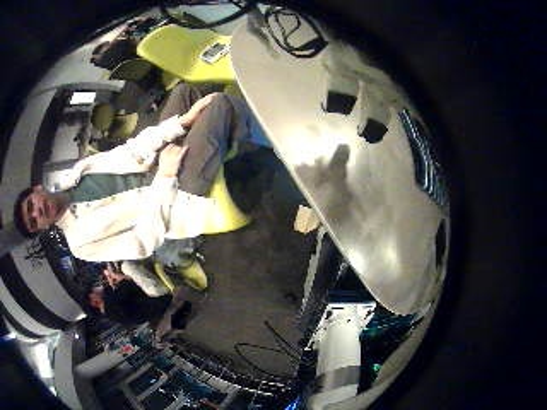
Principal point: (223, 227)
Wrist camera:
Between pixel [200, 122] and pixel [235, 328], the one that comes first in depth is pixel [200, 122].
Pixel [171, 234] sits 0.61 metres from the camera.
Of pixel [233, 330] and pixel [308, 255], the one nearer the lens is pixel [308, 255].
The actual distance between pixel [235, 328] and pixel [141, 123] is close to 3.32 metres.
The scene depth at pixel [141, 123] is 1.41 metres.
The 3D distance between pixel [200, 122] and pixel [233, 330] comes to 2.12 metres.
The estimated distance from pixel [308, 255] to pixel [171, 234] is 0.94 metres.
